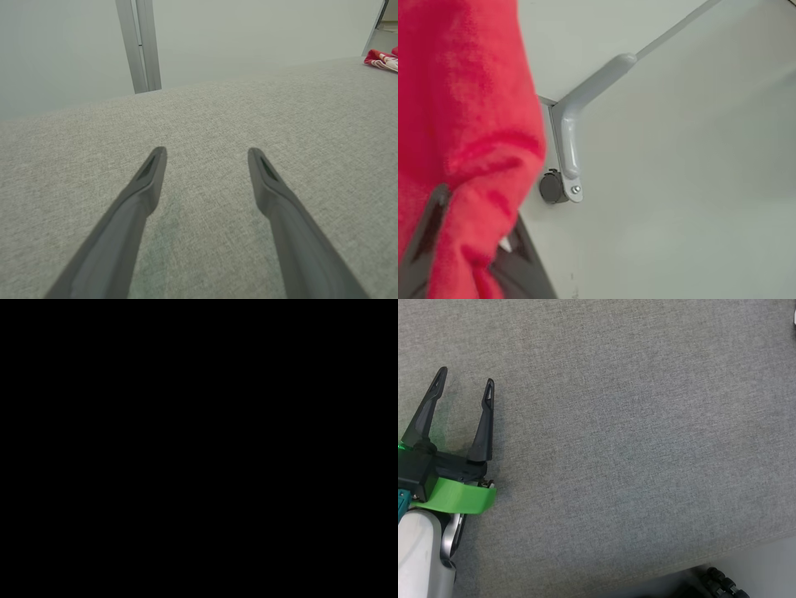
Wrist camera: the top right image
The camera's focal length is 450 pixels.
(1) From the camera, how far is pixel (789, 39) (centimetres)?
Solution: It's 288.4 cm away.
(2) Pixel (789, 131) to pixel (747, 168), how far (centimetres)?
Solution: Close to 54.3 cm.
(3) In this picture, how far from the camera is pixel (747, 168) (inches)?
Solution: Its depth is about 65.1 in.
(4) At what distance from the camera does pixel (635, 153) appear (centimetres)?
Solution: Approximately 124.0 cm.
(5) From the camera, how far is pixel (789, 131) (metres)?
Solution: About 2.102 m.
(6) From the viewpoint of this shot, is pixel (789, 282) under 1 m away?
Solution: No
